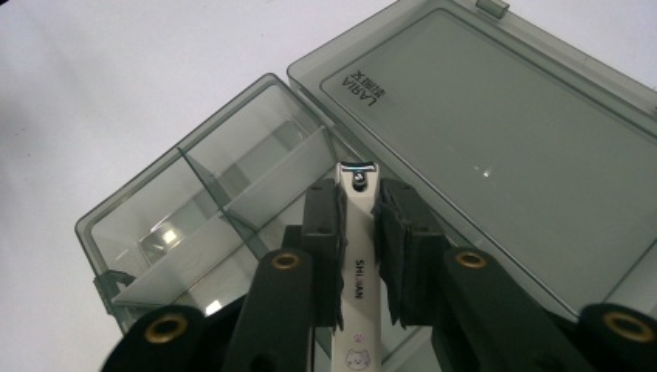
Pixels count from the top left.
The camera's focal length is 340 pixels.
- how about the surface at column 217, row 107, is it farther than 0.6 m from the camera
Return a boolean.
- False
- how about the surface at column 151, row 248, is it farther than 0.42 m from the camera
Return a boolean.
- False
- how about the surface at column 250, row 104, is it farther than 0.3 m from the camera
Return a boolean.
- False
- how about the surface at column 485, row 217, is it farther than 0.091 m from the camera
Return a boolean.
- True
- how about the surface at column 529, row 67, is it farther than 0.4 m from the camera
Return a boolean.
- False
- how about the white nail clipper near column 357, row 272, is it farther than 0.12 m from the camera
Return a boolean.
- False
